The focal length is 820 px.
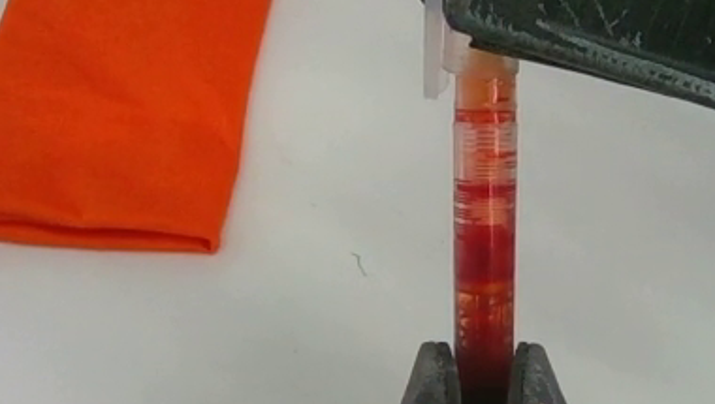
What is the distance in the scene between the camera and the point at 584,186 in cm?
49.9

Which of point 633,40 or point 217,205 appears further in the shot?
point 217,205

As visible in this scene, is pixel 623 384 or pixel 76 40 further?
pixel 76 40

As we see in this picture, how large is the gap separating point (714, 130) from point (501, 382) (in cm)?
46.9

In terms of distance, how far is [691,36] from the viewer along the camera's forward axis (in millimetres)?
113

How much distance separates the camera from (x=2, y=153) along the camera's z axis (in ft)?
1.602

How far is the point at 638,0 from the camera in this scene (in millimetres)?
111

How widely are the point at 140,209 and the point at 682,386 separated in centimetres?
31.2

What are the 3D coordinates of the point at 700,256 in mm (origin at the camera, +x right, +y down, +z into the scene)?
(209, 32, 467)

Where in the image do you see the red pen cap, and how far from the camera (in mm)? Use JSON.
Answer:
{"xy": [482, 211], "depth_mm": 121}

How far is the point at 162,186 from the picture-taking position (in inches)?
18.94

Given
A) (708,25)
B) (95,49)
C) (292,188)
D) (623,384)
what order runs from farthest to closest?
(95,49), (292,188), (623,384), (708,25)

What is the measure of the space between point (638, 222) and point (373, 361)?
18.6 cm

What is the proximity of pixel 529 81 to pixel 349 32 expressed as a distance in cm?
12.9

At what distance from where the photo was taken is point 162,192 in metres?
0.479

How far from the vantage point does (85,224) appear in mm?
466

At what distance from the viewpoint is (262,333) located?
442 millimetres

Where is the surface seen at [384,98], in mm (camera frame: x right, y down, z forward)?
(20, -67, 541)
